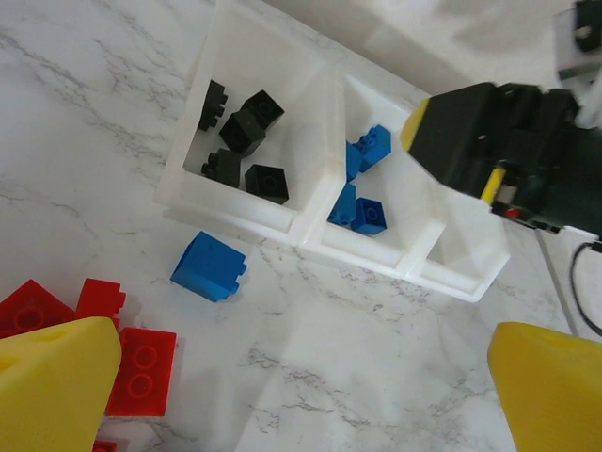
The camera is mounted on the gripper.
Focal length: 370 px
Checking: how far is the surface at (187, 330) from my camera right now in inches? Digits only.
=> 10.3
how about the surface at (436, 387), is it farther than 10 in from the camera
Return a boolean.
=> true
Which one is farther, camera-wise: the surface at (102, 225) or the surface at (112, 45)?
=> surface at (112, 45)
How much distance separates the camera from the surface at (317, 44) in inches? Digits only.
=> 20.0
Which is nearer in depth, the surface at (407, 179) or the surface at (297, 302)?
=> surface at (297, 302)
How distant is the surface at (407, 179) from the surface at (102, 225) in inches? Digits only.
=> 11.4
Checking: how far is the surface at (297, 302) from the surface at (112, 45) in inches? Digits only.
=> 11.0
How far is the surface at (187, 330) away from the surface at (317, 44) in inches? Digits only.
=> 16.5
